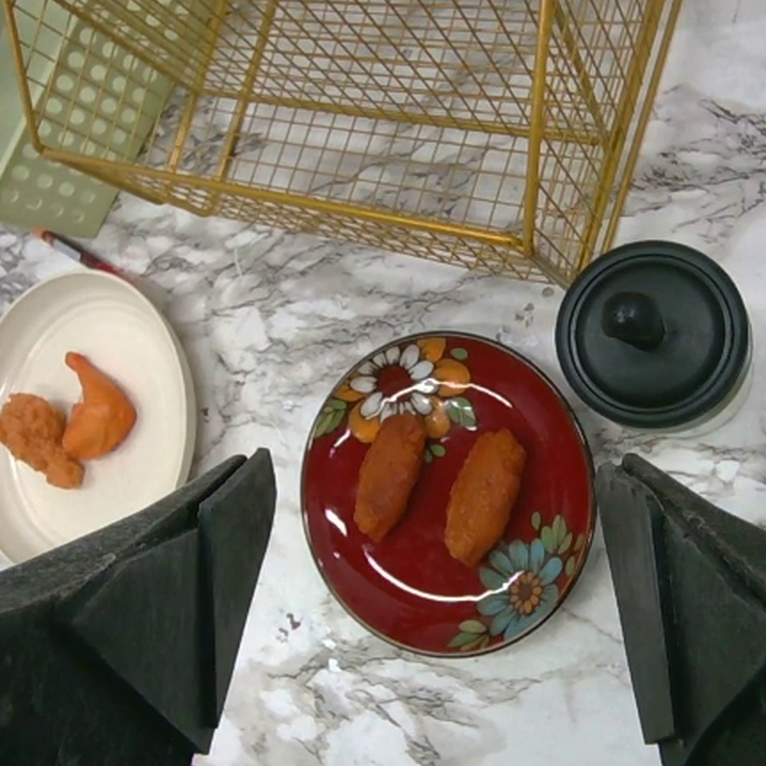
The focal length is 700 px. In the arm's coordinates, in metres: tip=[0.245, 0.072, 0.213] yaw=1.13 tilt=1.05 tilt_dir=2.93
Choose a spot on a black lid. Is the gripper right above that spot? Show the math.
Black lid: pixel (651, 333)
Where the gripper would land: (616, 471)
Gap right in the picture: about 0.038 m
Gap up in the picture: about 0.038 m
Picture right, in the arm's axes = (cos(yaw), sin(yaw)) = (cos(1.13), sin(1.13)) = (0.427, 0.904)
Picture up, in the arm's axes = (-sin(yaw), cos(yaw)) = (-0.904, 0.427)
Move = gap right * picture right + gap up * picture up = 0.038 * (0.427, 0.904) + 0.038 * (-0.904, 0.427) = (-0.018, 0.051) m
New position = tip + move = (0.245, 0.072) + (-0.018, 0.051) = (0.227, 0.123) m
Distance to move = sqrt((-0.018)^2 + 0.051^2) = 0.054 m
Lined up (within 0.02 m)? 0.054 >= 0.02, so no
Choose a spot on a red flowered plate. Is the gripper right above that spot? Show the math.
Red flowered plate: pixel (434, 605)
Where the gripper would land: (616, 471)
Gap right in the picture: about -0.092 m
Gap up in the picture: about -0.065 m
Picture right, in the arm's axes = (cos(yaw), sin(yaw)) = (cos(1.13), sin(1.13)) = (0.427, 0.904)
Picture up, in the arm's axes = (-sin(yaw), cos(yaw)) = (-0.904, 0.427)
Move = gap right * picture right + gap up * picture up = -0.092 * (0.427, 0.904) + (-0.065) * (-0.904, 0.427) = (0.019, -0.111) m
New position = tip + move = (0.245, 0.072) + (0.019, -0.111) = (0.264, -0.039) m
Distance to move = sqrt(0.019^2 + (-0.111)^2) = 0.113 m
Lined up (within 0.02 m)? 0.113 >= 0.02, so no
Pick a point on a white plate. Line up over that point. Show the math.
White plate: pixel (95, 315)
Where the gripper would land: (616, 471)
Gap right in the picture: about -0.340 m
Gap up in the picture: about 0.109 m
Picture right, in the arm's axes = (cos(yaw), sin(yaw)) = (cos(1.13), sin(1.13)) = (0.427, 0.904)
Picture up, in the arm's axes = (-sin(yaw), cos(yaw)) = (-0.904, 0.427)
Move = gap right * picture right + gap up * picture up = -0.340 * (0.427, 0.904) + 0.109 * (-0.904, 0.427) = (-0.244, -0.261) m
New position = tip + move = (0.245, 0.072) + (-0.244, -0.261) = (0.001, -0.189) m
Distance to move = sqrt((-0.244)^2 + (-0.261)^2) = 0.357 m
Lined up before the move (within 0.02 m)? 0.357 >= 0.02, so no
